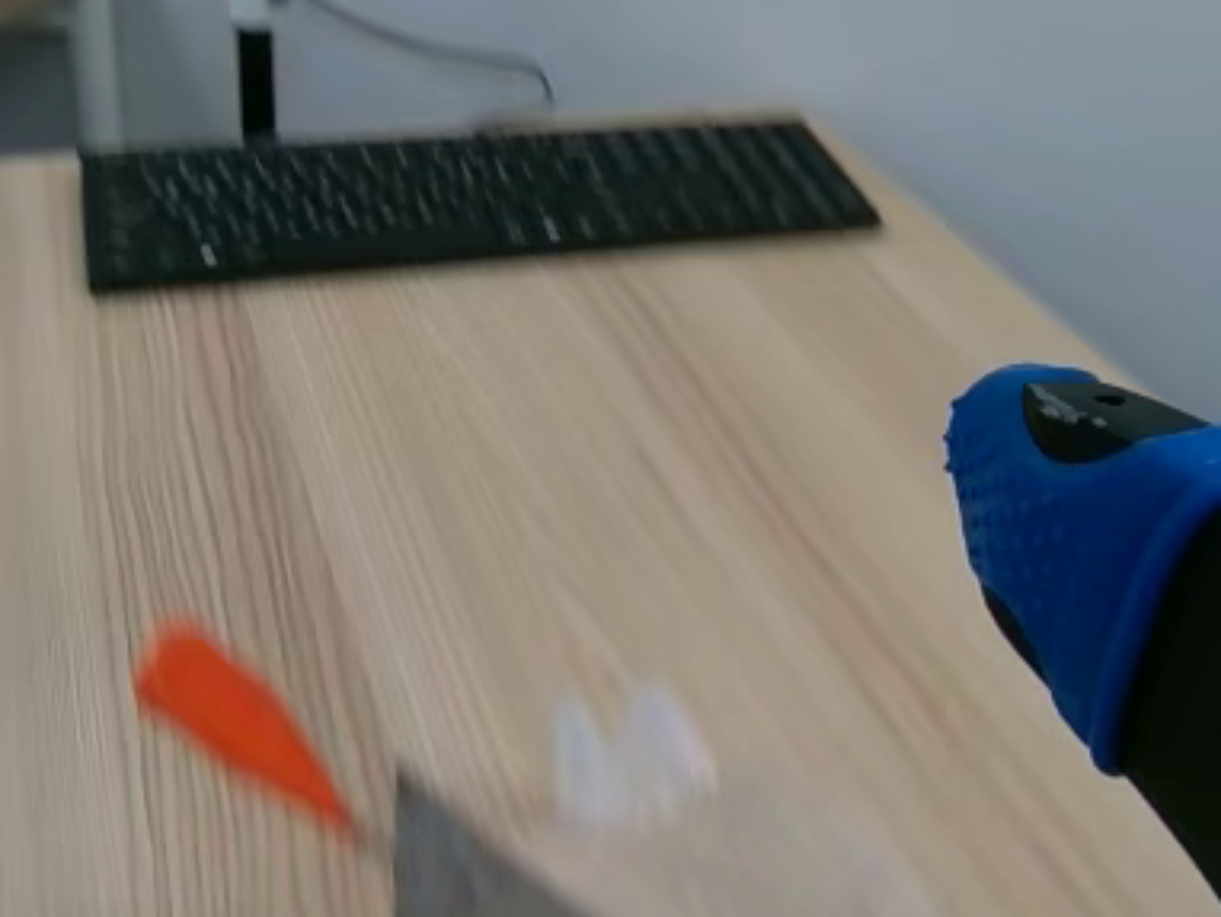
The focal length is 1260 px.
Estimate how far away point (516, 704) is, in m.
0.41
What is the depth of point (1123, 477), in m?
0.09
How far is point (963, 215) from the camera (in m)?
0.80
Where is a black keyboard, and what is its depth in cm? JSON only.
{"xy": [286, 209], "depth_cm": 61.9}
